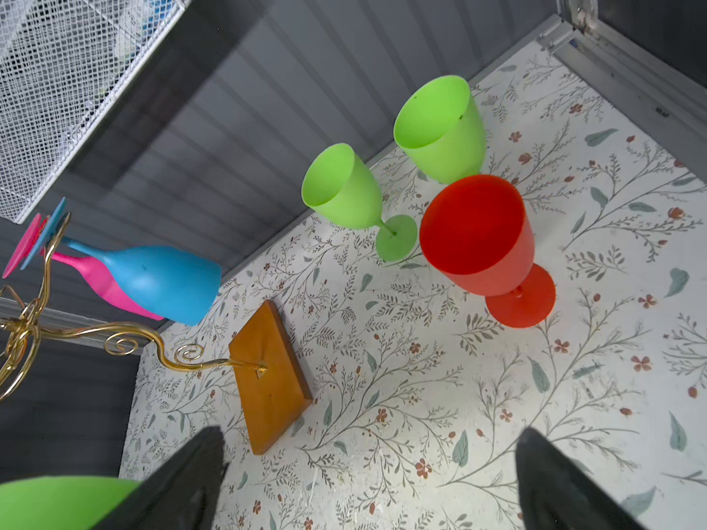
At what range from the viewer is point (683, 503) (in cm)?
23.4

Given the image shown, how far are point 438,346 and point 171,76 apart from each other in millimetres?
513

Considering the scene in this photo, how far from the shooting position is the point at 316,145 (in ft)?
1.98

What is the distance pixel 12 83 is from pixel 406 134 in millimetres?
417

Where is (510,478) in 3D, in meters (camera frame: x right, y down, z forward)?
(0.153, 0.193, 0.307)

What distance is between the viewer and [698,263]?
0.900 feet

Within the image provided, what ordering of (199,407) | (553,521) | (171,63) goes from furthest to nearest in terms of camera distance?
1. (199,407)
2. (171,63)
3. (553,521)

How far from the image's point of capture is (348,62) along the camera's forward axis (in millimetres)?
504

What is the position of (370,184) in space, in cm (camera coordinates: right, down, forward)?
(2.2, -9.2, 39.3)

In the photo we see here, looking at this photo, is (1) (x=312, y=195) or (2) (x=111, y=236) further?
(2) (x=111, y=236)

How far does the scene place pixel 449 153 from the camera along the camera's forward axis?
0.31 m

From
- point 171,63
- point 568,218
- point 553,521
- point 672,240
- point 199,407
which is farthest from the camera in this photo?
point 199,407

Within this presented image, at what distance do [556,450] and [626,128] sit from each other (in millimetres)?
426

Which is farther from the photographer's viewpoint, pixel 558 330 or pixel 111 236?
pixel 111 236

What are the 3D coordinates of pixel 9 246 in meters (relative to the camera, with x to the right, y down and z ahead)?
(-0.647, -0.033, 0.649)

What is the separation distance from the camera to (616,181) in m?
0.34

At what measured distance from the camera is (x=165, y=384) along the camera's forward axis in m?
0.78

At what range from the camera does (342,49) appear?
48.9 cm

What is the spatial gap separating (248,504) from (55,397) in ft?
1.93

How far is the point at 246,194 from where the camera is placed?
660 mm

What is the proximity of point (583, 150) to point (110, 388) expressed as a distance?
1.11 metres

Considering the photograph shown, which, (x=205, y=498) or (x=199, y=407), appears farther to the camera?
(x=199, y=407)

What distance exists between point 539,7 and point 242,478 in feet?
2.74
